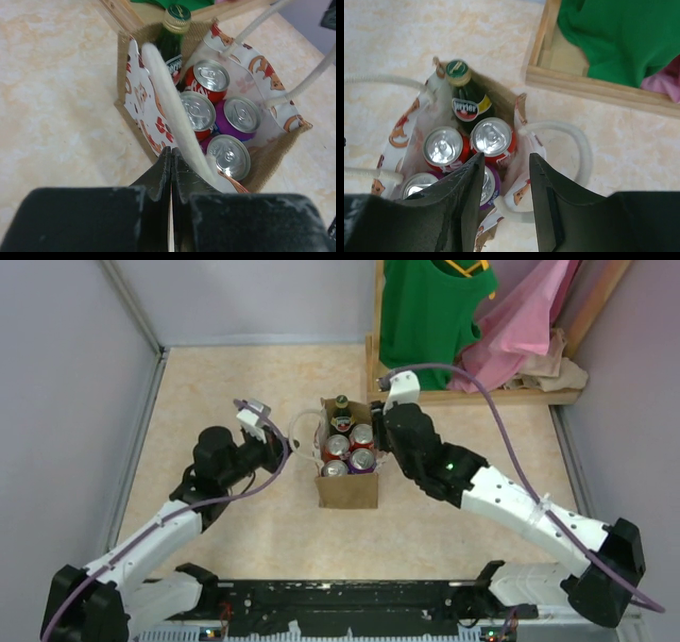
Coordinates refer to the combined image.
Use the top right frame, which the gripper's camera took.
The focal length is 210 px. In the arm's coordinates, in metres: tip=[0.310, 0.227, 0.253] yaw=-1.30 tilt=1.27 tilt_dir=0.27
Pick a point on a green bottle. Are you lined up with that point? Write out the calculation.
Green bottle: at (466, 105)
Going straight down, the gripper lands at: (511, 189)
Error right in the image ≈ -0.059 m
Error up in the image ≈ 0.095 m
Image right, in the arm's axes = (cos(yaw), sin(yaw)) = (cos(-1.30), sin(-1.30)) = (0.267, -0.964)
Image up, in the arm's axes = (-sin(yaw), cos(yaw)) = (0.964, 0.267)
Move = error right · image right + error up · image up = -0.059 · (0.267, -0.964) + 0.095 · (0.964, 0.267) = (0.076, 0.082) m
New position = tip + move = (0.310, 0.227) + (0.076, 0.082) = (0.386, 0.309) m
Distance to move = √(0.076² + 0.082²) = 0.112 m
Lined up (within 0.02 m)? 0.112 ≥ 0.02, so no
